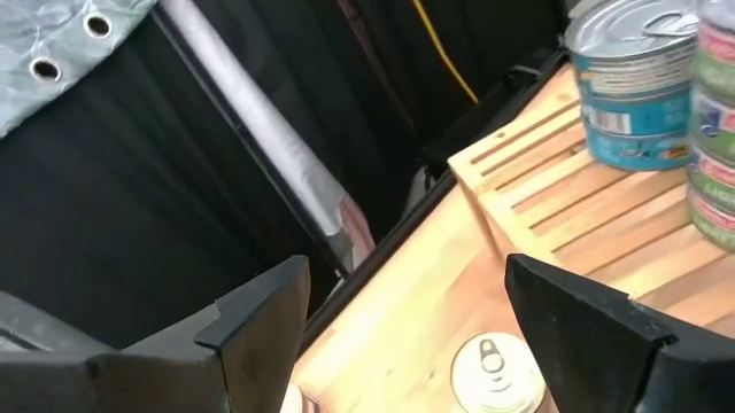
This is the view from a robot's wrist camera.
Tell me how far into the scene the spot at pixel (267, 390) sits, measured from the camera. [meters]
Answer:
0.079 m
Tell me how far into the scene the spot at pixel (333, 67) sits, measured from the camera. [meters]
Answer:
1.443 m
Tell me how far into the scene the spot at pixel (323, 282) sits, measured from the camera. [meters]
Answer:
1.648 m
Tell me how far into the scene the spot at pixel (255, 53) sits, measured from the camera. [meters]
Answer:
1.165 m
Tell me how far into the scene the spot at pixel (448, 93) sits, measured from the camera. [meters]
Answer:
1.963 m
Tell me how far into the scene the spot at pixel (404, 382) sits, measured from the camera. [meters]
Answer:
0.420 m
